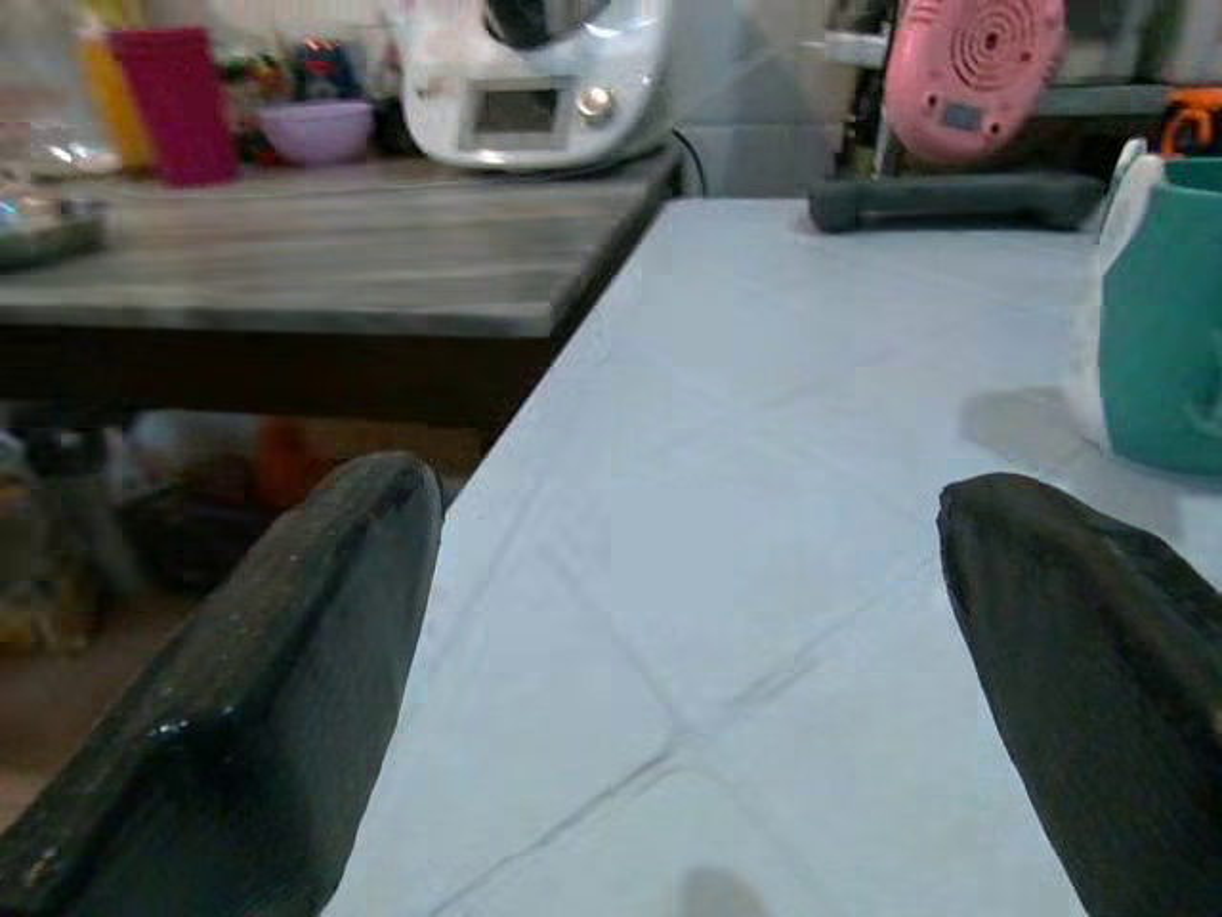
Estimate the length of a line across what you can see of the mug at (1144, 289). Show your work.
Physical span ≈ 10.2 cm
Edge pixels: (1144, 151), (1144, 463)
Apparent span = 463 - 151 = 312 px
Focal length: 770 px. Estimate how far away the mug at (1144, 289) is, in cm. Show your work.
Depth = focal length · physical span / apparent span = 770 · 10.2 / 312 = 25.2 cm
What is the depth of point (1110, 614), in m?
0.07
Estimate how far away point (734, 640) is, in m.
0.20
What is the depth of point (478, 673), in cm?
18.9
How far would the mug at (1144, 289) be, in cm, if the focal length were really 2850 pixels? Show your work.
Depth = focal length · physical span / apparent span = 2850 · 10.2 / 312 = 93.2 cm
